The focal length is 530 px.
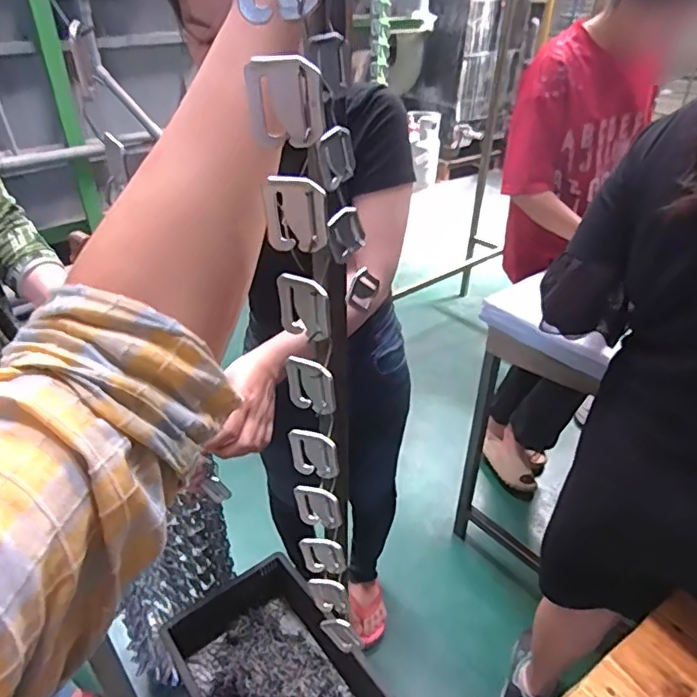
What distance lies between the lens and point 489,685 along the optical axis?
4.071 feet

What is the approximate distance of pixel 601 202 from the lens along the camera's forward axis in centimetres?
73.1

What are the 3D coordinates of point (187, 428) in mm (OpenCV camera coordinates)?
(-77, 38, 253)

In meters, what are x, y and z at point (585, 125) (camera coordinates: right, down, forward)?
(0.531, -0.500, 1.213)

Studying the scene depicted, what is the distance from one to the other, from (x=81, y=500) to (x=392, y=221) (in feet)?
1.972

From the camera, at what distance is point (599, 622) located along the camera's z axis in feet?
3.279

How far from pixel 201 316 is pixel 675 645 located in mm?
807

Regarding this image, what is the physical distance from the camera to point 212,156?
28.2 centimetres

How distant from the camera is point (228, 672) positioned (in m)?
0.855

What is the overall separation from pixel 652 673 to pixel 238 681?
0.588 m

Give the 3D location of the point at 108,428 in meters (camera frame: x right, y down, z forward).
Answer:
(-0.100, 0.033, 0.220)

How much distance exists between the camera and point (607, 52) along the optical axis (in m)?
1.162

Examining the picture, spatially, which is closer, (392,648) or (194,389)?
(194,389)

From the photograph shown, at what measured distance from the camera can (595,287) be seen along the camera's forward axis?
772mm

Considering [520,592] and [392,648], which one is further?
[520,592]

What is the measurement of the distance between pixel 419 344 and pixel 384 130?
1790mm

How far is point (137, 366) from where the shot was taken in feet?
0.797

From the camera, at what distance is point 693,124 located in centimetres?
60.6

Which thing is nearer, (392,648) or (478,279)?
(392,648)

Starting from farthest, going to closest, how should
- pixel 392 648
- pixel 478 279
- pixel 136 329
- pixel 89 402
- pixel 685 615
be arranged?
1. pixel 478 279
2. pixel 392 648
3. pixel 685 615
4. pixel 136 329
5. pixel 89 402

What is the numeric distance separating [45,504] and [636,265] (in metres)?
0.707

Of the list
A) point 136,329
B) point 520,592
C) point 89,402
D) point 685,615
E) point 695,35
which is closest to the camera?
point 89,402

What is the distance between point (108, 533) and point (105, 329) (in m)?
0.091
